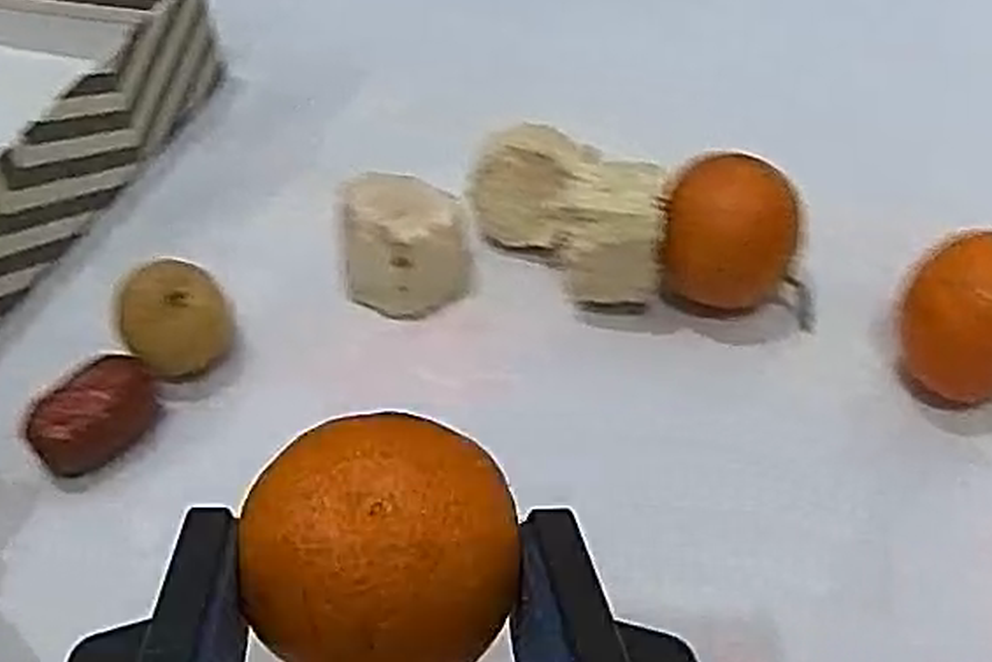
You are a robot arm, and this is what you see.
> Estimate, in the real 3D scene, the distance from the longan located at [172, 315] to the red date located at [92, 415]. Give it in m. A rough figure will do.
Looks like 0.03 meters.
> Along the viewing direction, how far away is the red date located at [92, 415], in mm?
It's about 208 millimeters away.
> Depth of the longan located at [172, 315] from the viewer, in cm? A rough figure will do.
Looks like 22 centimeters.
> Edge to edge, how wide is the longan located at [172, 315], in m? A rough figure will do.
I'd estimate 0.03 meters.
